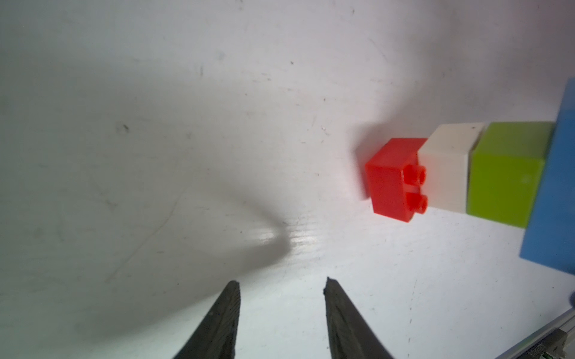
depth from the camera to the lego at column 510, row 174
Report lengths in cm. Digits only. 7.3
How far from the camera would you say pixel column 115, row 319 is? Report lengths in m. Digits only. 0.085
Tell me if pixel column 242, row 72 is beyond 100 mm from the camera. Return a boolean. False
